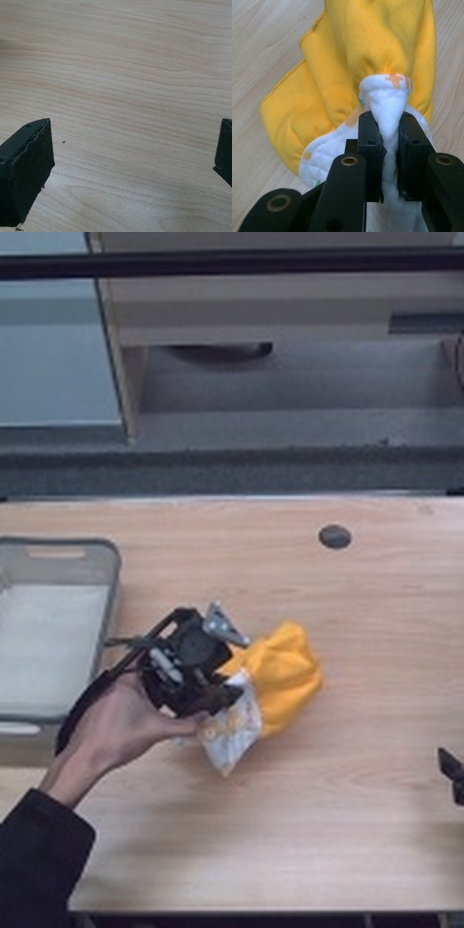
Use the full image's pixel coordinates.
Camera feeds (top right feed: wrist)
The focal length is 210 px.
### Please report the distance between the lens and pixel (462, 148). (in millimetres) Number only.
206

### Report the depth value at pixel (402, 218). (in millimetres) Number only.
85

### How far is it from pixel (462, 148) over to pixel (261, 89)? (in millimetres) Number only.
227

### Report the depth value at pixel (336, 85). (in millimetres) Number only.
137

